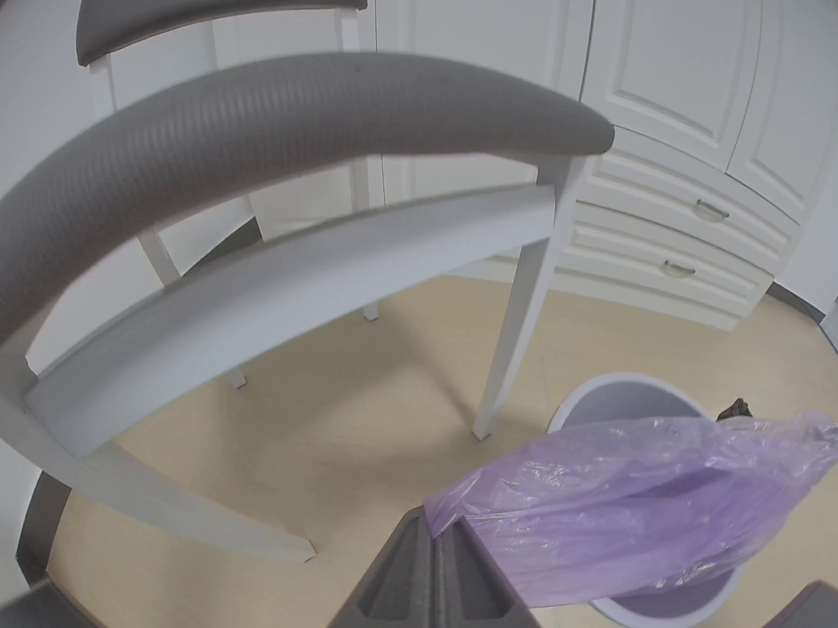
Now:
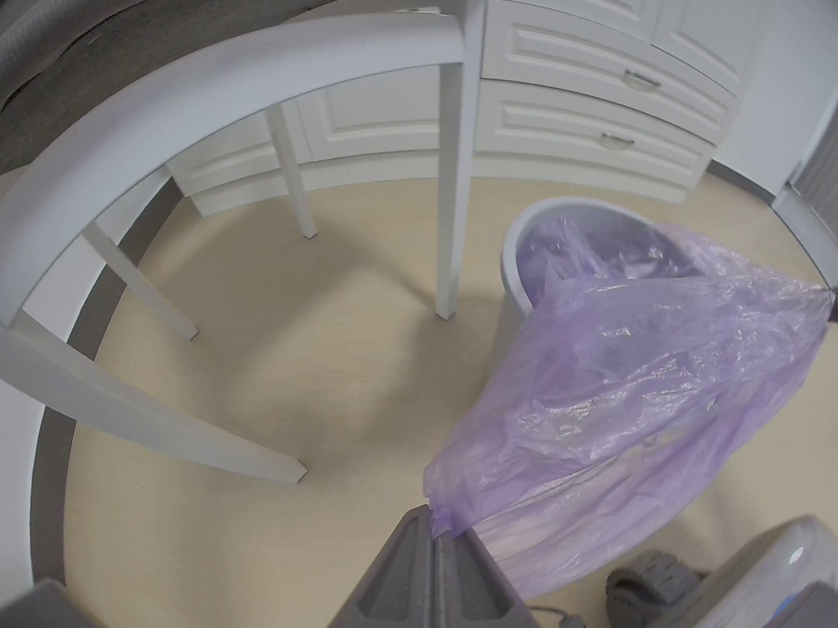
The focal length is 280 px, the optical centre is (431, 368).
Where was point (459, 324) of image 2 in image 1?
[491, 445]
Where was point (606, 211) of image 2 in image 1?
[655, 387]
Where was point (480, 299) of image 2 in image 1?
[516, 425]
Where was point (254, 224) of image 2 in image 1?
hidden
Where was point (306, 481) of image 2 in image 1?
[313, 562]
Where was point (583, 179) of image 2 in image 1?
[640, 302]
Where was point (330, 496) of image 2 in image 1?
[331, 583]
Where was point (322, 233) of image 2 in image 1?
[383, 319]
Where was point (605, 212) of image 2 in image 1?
[653, 389]
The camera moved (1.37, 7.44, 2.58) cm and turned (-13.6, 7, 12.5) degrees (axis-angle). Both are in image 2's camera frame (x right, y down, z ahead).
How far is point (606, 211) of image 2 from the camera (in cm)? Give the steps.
Match in image 1: (655, 387)
Lens distortion: too large to triangulate
Depth by eye ≈ 23.3 cm
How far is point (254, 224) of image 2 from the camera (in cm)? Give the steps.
Match in image 1: hidden, so can't triangulate
Depth by eye ≈ 59.3 cm
